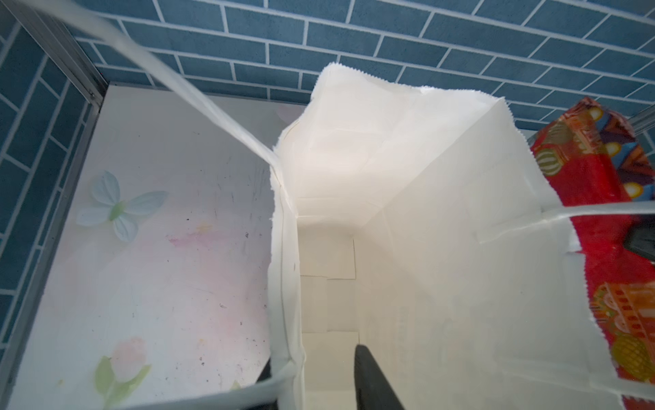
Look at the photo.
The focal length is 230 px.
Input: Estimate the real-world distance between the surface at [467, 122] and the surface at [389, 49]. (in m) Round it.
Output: 0.33 meters
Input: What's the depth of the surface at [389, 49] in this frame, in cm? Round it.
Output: 40 centimeters
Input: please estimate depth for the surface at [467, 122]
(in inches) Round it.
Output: 6 inches
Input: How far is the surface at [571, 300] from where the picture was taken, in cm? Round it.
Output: 11 centimeters
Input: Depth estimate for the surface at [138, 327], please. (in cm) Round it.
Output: 30 centimeters
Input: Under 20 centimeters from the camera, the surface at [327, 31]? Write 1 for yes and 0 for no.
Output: 0
